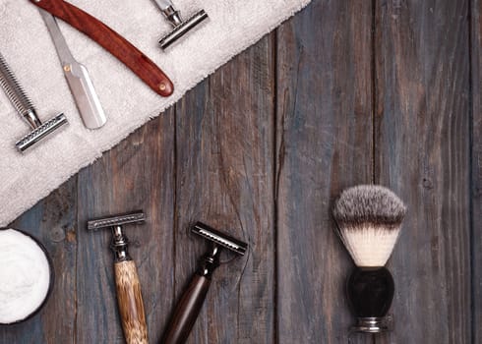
Depth estimate for the safety razor head at pixel (x=116, y=220), please. (in centimeters) Return JSON.
Answer: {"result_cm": 76.1}
The shaving brush is how far from the camera in centimeters? Return JSON.
Answer: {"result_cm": 75.1}
how far between the brush dark handle at pixel (x=370, y=291) and the brush metal base at pixel (x=371, y=325)
(in centimeters) Return JSON.
Answer: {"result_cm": 2.6}
